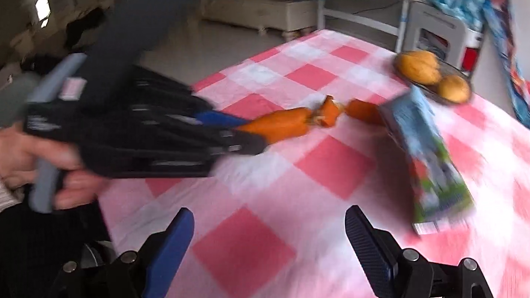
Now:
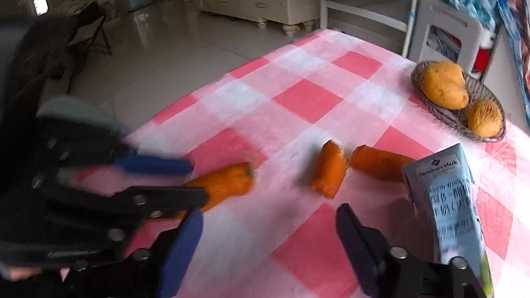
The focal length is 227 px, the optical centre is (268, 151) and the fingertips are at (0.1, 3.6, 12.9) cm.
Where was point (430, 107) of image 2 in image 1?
[408, 82]
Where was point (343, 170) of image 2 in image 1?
[338, 113]
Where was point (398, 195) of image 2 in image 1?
[381, 133]
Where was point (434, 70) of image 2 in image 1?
[409, 54]
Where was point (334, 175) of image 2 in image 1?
[331, 115]
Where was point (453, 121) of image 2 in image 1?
[427, 92]
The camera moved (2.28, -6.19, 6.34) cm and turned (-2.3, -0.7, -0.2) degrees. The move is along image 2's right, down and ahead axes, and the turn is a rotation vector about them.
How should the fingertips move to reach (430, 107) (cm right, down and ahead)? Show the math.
In image 1: (408, 82)
Lens distortion: too large to triangulate
Depth: about 21.5 cm
Right of the camera: about 19.1 cm
Down from the camera: about -5.3 cm
From the fingertips = (right, down, depth) - fingertips = (19.1, -5.3, 21.5) - (0.1, 3.6, 12.9) = (19.0, -8.9, 8.6) cm
Between the fingers? no
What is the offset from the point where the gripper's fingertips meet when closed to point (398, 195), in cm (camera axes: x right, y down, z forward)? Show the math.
In image 1: (381, 133)
Lens distortion: too large to triangulate
Depth: about 15.2 cm
Right of the camera: about 10.0 cm
Down from the camera: about 3.3 cm
From the fingertips = (right, down, depth) - fingertips = (10.0, 3.3, 15.2) - (0.1, 3.6, 12.9) = (9.9, -0.3, 2.3) cm
Between the fingers? no
